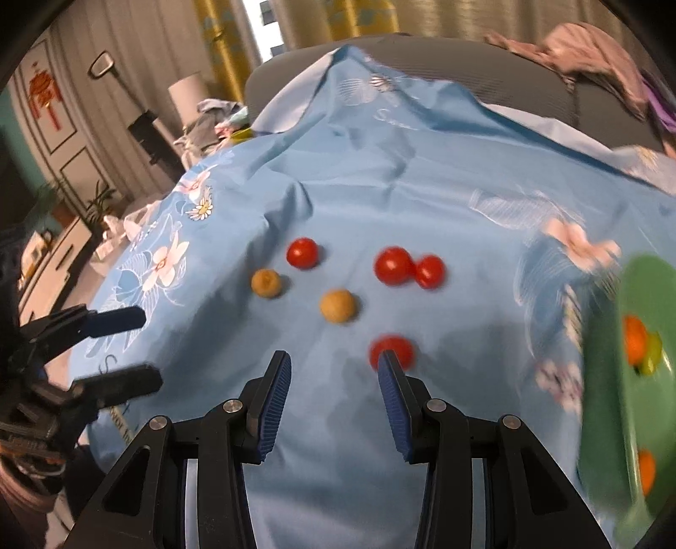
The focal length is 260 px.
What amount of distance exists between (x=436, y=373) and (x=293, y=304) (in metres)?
0.127

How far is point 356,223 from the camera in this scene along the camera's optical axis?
0.861ft

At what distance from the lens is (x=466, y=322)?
17.8 centimetres

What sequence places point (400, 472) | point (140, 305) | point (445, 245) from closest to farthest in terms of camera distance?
point (400, 472)
point (445, 245)
point (140, 305)

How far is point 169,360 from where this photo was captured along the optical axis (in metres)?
0.167

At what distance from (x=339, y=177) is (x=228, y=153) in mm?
343

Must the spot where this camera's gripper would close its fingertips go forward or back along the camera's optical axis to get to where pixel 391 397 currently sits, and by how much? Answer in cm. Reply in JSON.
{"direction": "back", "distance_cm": 3.9}

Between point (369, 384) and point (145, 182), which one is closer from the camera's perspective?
point (369, 384)

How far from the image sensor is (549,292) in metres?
0.150

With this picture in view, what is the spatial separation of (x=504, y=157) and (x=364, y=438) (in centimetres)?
41.7

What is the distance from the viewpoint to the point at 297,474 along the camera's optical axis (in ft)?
0.425

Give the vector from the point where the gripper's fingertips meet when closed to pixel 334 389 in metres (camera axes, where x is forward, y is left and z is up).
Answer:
(0.038, 0.002, -0.031)

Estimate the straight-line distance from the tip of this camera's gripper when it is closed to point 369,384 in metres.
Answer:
0.050

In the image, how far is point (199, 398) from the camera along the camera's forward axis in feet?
0.567

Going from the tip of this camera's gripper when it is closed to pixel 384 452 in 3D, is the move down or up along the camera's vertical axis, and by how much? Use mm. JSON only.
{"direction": "down", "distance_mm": 63}

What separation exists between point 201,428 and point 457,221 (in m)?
0.249

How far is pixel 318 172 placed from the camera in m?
0.305

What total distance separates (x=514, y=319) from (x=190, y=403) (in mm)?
259

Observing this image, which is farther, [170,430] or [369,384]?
[369,384]

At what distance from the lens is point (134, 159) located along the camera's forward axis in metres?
1.297

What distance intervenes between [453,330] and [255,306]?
165 millimetres

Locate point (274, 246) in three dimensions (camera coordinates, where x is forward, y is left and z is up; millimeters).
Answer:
(255, 62, 43)

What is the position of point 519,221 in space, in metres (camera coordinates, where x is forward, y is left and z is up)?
(0.201, -0.176, 0.066)

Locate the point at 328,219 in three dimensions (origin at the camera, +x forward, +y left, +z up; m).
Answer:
(0.275, 0.009, 0.076)

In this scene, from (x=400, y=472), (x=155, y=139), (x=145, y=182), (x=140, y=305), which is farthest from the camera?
(x=145, y=182)

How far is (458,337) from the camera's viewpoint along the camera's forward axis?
17.2cm

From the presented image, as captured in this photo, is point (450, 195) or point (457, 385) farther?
point (450, 195)
